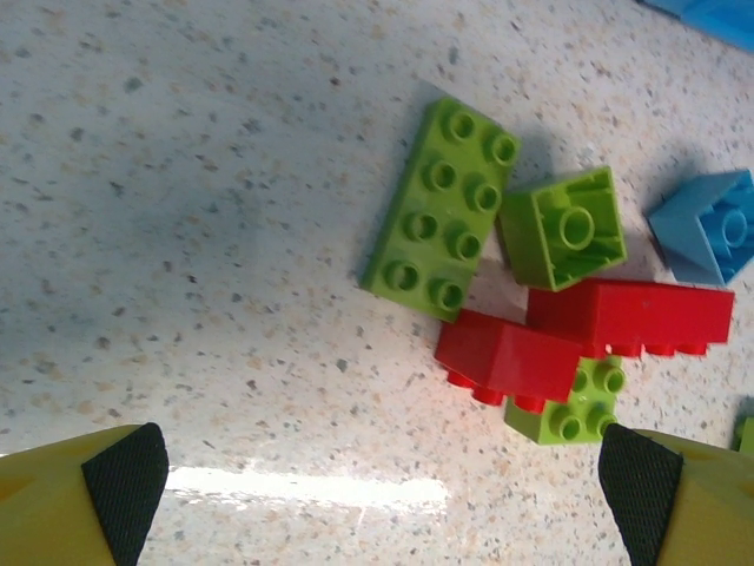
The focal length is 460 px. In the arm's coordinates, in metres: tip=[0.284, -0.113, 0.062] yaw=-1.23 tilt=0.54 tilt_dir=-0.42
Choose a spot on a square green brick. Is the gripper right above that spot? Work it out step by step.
Square green brick: pixel (580, 421)
Where the gripper would land: (319, 378)
Error right in the picture ≈ 0.080 m
Error up in the picture ≈ -0.016 m
Picture right, in the arm's axes = (cos(yaw), sin(yaw)) = (cos(-1.23), sin(-1.23)) = (0.334, -0.942)
Picture up, in the arm's axes = (-sin(yaw), cos(yaw)) = (0.942, 0.334)
Move = error right · picture right + error up · picture up = 0.080 · (0.334, -0.942) + (-0.016) · (0.942, 0.334) = (0.012, -0.081) m
Goal = tip + move = (0.284, -0.113) + (0.012, -0.081) = (0.296, -0.194) m
Length of the move = √(0.012² + (-0.081)²) = 0.082 m
Lined up (within 0.02 m)? 0.082 ≥ 0.02, so no
